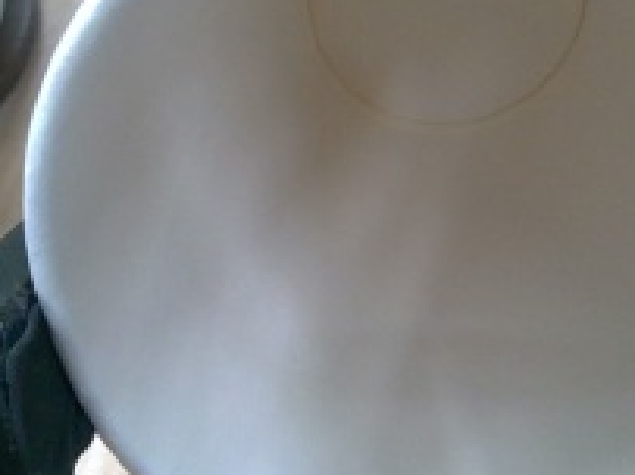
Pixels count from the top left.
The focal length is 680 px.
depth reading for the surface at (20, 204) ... 20.4 cm.
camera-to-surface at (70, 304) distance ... 7.2 cm.
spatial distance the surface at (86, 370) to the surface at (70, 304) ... 0.8 cm.
